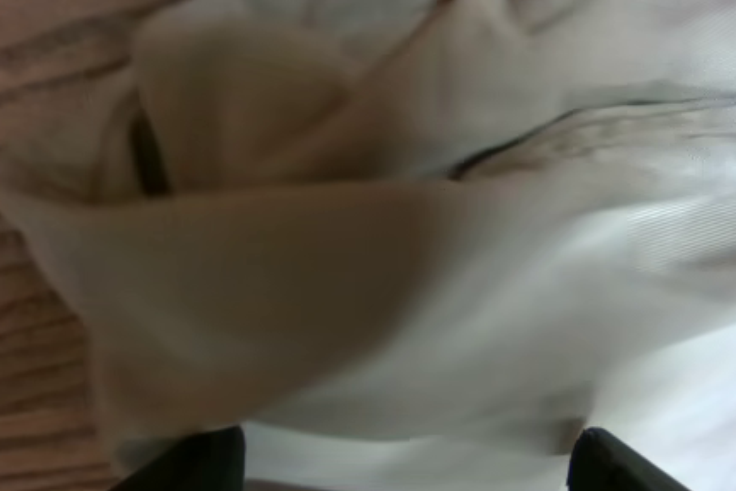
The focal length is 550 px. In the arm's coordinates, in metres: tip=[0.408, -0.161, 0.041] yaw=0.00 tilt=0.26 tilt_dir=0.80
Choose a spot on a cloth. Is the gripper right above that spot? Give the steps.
Cloth: pixel (665, 259)
Spot straight below the gripper: (378, 347)
Error right in the image ~ 0.068 m
Error up in the image ~ 0.023 m
Image right, in the arm's axes = (cos(yaw), sin(yaw)) = (cos(0.00), sin(0.00)) = (1.000, 0.000)
Image up, in the arm's axes = (-sin(yaw), cos(yaw)) = (0.000, 1.000)
Move = error right * image right + error up * image up = 0.068 * (1.000, 0.000) + 0.023 * (0.000, 1.000) = (0.068, 0.023) m
Goal = tip + move = (0.408, -0.161) + (0.068, 0.023) = (0.476, -0.138) m
Length of the move = sqrt(0.068**2 + 0.023**2) = 0.072 m
Lined up (within 0.02 m)? 0.072 >= 0.02, so no
